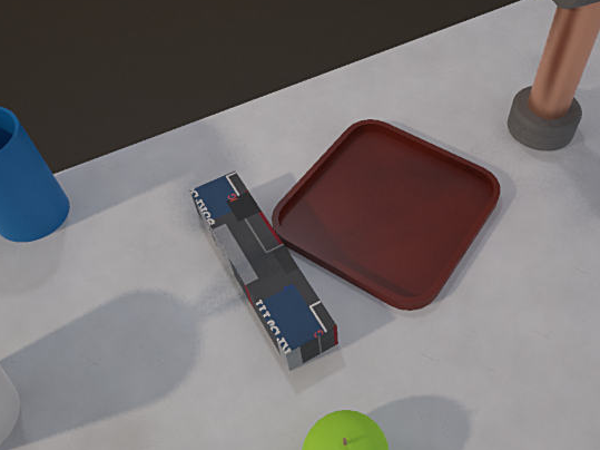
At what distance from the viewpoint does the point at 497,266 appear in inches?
21.37

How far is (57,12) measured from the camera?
85.34 inches

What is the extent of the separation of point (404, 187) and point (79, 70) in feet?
5.407

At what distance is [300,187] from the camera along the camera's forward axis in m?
0.600

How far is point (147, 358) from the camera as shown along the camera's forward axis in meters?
0.520

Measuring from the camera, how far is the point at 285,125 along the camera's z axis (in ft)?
2.200

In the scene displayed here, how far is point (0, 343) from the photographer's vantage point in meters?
0.540

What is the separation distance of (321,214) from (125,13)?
1.812 metres

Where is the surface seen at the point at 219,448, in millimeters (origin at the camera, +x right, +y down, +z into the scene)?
(-61, 173, 469)

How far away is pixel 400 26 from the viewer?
2.020m

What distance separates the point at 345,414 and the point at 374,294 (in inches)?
5.31

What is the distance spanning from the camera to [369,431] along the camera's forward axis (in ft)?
1.354

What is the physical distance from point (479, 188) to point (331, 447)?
0.312 meters

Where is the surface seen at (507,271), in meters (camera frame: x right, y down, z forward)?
(0.192, 0.043, 0.539)
